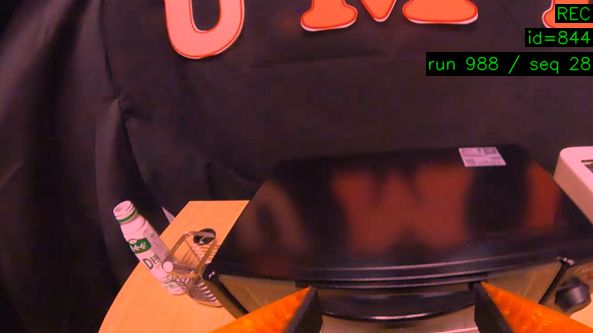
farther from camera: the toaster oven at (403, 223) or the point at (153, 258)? point at (153, 258)
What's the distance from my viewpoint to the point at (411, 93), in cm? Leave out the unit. 55.4
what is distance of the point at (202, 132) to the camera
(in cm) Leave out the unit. 81.1
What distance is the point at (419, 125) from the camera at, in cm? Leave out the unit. 58.1
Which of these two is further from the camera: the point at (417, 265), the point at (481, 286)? point at (417, 265)
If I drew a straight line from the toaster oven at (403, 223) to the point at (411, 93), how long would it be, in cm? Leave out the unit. 43.4
